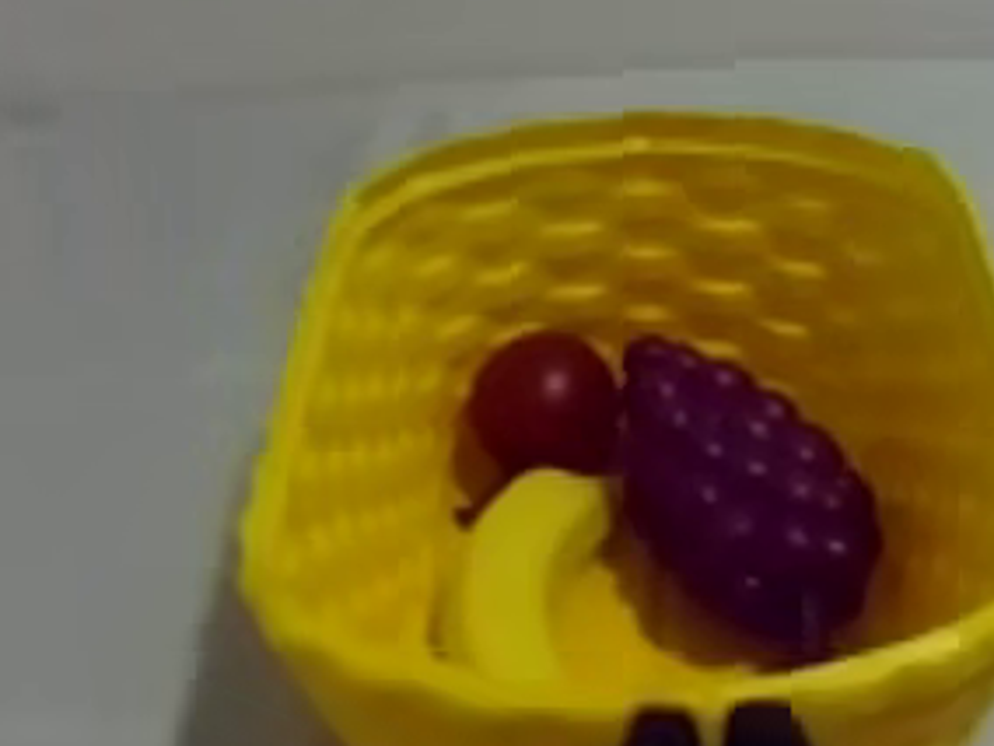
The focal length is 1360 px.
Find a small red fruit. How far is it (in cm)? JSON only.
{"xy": [544, 397], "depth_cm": 43.4}
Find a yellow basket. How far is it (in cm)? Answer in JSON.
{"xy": [764, 236], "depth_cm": 44.3}
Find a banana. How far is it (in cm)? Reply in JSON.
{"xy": [537, 534], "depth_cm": 40.9}
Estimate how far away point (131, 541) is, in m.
0.448
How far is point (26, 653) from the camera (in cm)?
40.9
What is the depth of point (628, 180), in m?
0.439
